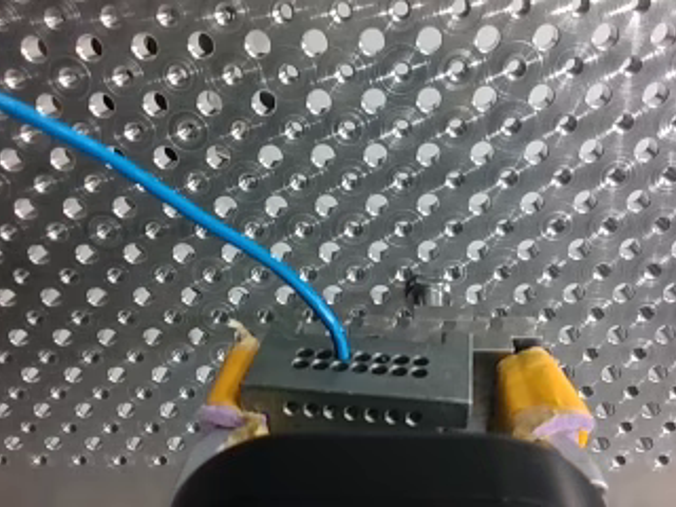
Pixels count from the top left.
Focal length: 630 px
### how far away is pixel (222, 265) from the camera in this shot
About 261 millimetres.

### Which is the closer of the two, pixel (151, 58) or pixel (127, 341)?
Pixel (151, 58).

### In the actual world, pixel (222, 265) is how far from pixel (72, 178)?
About 64 millimetres.

